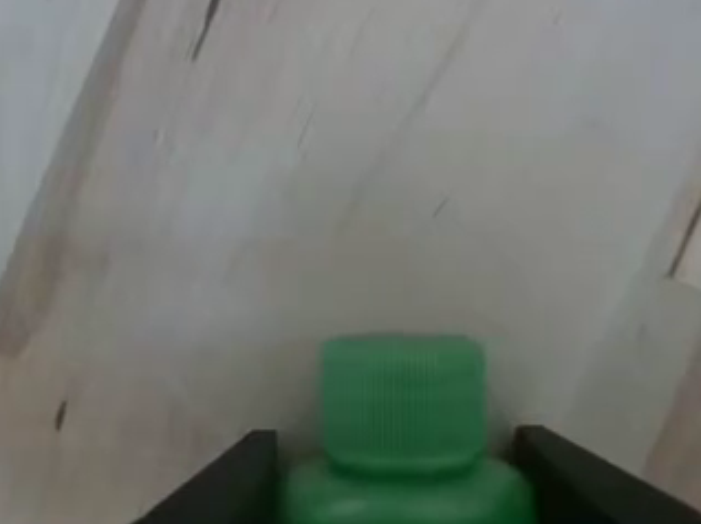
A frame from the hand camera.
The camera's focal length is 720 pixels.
Would you mind estimating how wide the green cap is?
a. 0.8 inches
b. 1.8 inches
a
Please report the distance between the lens and the green cap.
a. 15.2 inches
b. 3.6 inches
c. 1.7 inches
d. 7.4 inches
b
